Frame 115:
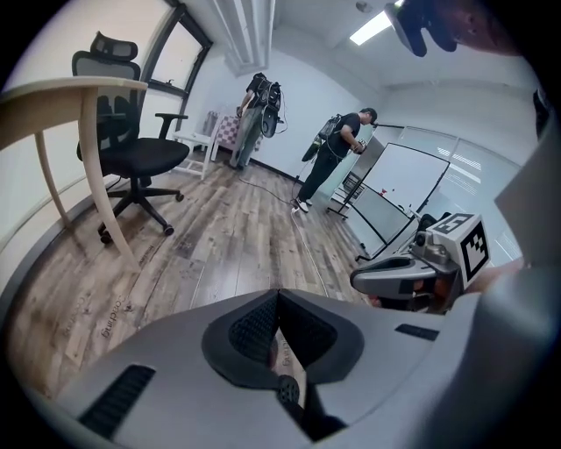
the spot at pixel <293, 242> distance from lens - 1.23 m
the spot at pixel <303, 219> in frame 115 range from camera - 1.72 m
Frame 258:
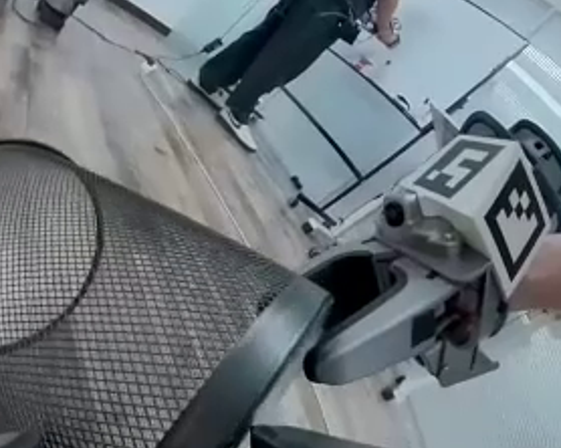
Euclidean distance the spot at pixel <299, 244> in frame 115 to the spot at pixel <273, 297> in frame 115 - 1.19 m
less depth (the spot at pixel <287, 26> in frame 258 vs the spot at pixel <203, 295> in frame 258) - the spot at pixel <203, 295> in frame 258
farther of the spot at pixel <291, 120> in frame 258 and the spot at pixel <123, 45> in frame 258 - the spot at pixel <291, 120> in frame 258
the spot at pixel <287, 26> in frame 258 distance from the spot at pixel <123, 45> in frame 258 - 0.88 m
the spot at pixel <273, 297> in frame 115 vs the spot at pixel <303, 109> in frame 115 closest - the spot at pixel <273, 297> in frame 115
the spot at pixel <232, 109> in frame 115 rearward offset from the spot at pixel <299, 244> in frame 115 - 0.76 m
